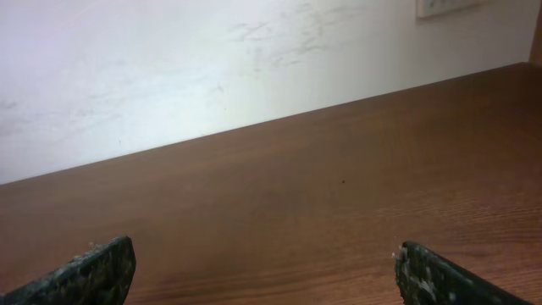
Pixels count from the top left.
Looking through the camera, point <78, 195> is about 53.2 centimeters away.
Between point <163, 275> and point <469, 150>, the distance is 42.8 centimeters.
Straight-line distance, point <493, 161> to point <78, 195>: 68.7 centimeters.
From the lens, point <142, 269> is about 32.8 centimeters away.
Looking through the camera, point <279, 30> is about 53.6 centimeters away.
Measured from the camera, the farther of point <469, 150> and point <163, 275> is point <469, 150>.
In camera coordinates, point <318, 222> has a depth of 32.8 centimeters.
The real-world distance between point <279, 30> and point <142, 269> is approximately 46.6 centimeters.
